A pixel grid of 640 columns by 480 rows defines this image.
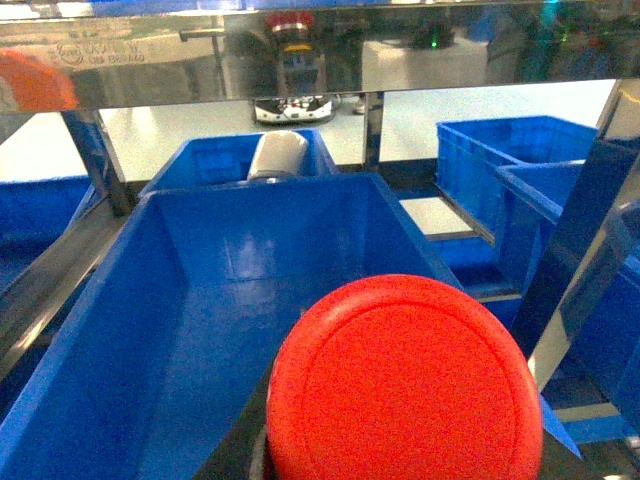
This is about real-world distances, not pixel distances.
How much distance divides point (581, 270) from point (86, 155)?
40.74 inches

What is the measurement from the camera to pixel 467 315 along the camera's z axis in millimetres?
63

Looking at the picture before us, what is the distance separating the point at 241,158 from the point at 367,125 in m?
0.33

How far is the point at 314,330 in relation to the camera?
0.06m

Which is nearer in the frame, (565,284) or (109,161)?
(565,284)

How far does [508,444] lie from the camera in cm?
6.0

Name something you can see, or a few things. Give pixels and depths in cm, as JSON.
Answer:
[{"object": "deep blue bin", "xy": [179, 300], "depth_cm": 62.7}]

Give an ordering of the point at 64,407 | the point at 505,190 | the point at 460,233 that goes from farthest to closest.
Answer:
1. the point at 460,233
2. the point at 505,190
3. the point at 64,407

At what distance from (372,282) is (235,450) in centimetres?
3.6

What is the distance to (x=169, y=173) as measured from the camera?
31.39 inches

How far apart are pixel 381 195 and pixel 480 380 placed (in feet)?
1.71

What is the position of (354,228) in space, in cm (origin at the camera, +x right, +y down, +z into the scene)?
(4.4, -3.2, 67.1)

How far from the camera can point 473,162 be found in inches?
34.94

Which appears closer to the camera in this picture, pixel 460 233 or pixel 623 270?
pixel 623 270

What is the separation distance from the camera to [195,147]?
101.1cm

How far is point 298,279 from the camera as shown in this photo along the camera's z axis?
2.272ft

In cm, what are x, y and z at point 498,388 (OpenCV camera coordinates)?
(2.6, 2.2, 6.2)

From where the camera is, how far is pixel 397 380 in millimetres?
62
